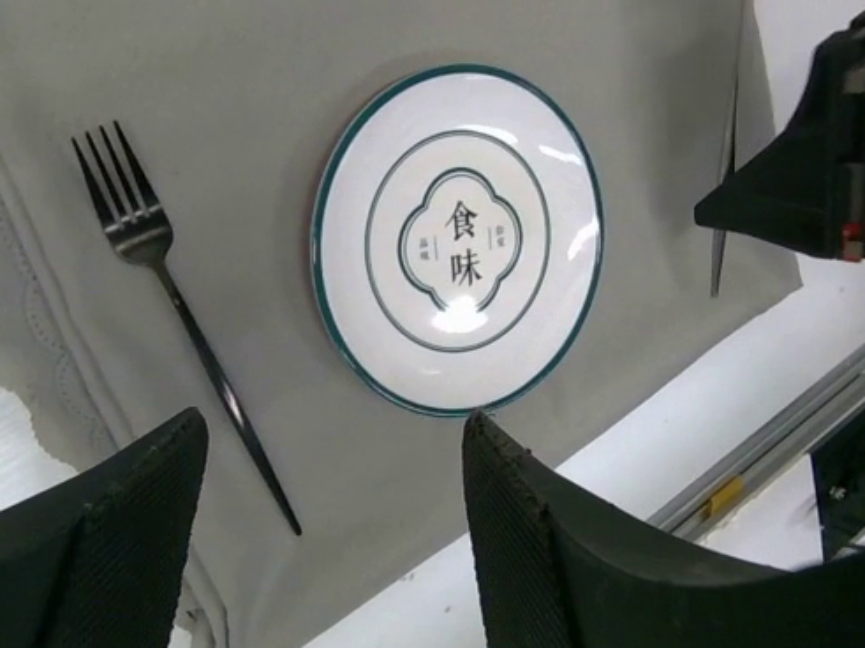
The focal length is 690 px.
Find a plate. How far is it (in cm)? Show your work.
Position in the image: (457, 222)
Edges: (457, 66), (457, 414)
Span in pixels = 414 - 66 = 348 px
Actual span ≈ 17.9 cm
Depth = focal length × actual span / span in pixels = 690 × 17.9 / 348 = 35.5 cm
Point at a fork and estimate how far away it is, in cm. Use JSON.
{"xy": [129, 208], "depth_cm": 29.3}
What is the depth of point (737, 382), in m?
0.510
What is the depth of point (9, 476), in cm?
30.0
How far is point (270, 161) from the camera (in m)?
0.321
